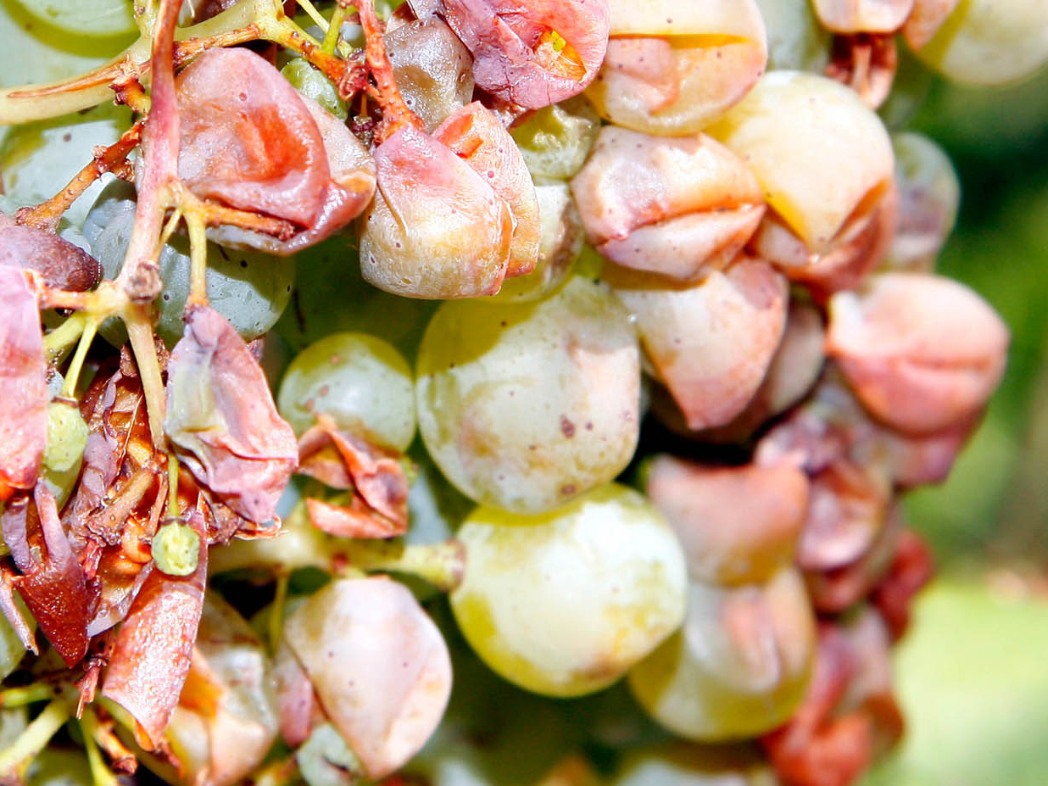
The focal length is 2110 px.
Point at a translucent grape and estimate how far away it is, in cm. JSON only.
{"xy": [530, 397], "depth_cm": 13.4}
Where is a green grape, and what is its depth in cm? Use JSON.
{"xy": [569, 590], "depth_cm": 14.1}
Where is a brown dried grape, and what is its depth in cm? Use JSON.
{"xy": [673, 36], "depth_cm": 12.7}
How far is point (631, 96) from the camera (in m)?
0.129
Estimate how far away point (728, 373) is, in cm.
13.8
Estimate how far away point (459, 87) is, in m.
0.121
